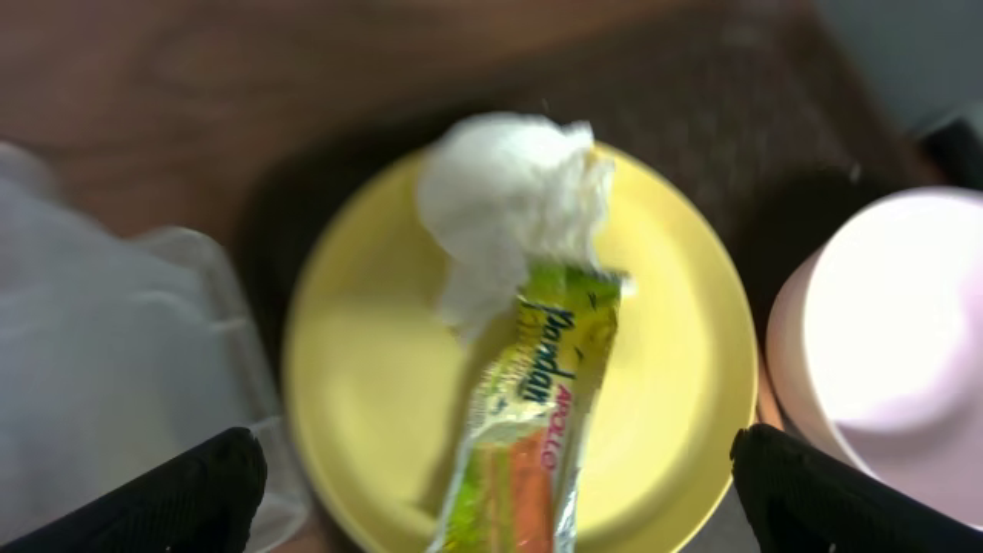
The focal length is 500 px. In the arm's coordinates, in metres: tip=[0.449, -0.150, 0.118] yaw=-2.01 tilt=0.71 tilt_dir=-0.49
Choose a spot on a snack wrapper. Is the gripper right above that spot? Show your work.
Snack wrapper: at (510, 504)
Going straight down, the gripper lands at: (481, 427)
Gap right in the picture ≈ 0.011 m
Gap up in the picture ≈ -0.029 m
Picture right, in the arm's axes = (cos(yaw), sin(yaw)) = (cos(-2.01), sin(-2.01)) = (-0.425, -0.905)
Picture up, in the arm's axes = (-sin(yaw), cos(yaw)) = (0.905, -0.425)
Move = gap right × picture right + gap up × picture up = 0.011 × (-0.425, -0.905) + (-0.029) × (0.905, -0.425) = (-0.031, 0.002) m
Target = tip + move = (0.449, -0.150) + (-0.031, 0.002) = (0.418, -0.148) m
Distance to move = √((-0.031)² + 0.002²) = 0.031 m
Lined up (within 0.02 m)? 0.031 ≥ 0.02, so no
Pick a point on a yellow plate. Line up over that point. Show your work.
Yellow plate: at (380, 367)
Going straight down, the gripper lands at: (481, 427)
Gap right in the picture ≈ -0.043 m
Gap up in the picture ≈ 0.024 m
Picture right, in the arm's axes = (cos(yaw), sin(yaw)) = (cos(-2.01), sin(-2.01)) = (-0.425, -0.905)
Picture up, in the arm's axes = (-sin(yaw), cos(yaw)) = (0.905, -0.425)
Move = gap right × picture right + gap up × picture up = -0.043 × (-0.425, -0.905) + 0.024 × (0.905, -0.425) = (0.040, 0.029) m
Target = tip + move = (0.449, -0.150) + (0.040, 0.029) = (0.489, -0.121) m
Distance to move = √(0.040² + 0.029²) = 0.049 m
Lined up before moving (within 0.02 m)? 0.049 ≥ 0.02, so no
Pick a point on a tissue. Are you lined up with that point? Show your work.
Tissue: at (513, 186)
Going straight down, the gripper lands at: (481, 427)
Gap right in the picture ≈ 0.011 m
Gap up in the picture ≈ 0.094 m
Picture right, in the arm's axes = (cos(yaw), sin(yaw)) = (cos(-2.01), sin(-2.01)) = (-0.425, -0.905)
Picture up, in the arm's axes = (-sin(yaw), cos(yaw)) = (0.905, -0.425)
Move = gap right × picture right + gap up × picture up = 0.011 × (-0.425, -0.905) + 0.094 × (0.905, -0.425) = (0.080, -0.050) m
Target = tip + move = (0.449, -0.150) + (0.080, -0.050) = (0.529, -0.200) m
Distance to move = √(0.080² + (-0.050)²) = 0.094 m
Lined up (within 0.02 m)? 0.094 ≥ 0.02, so no
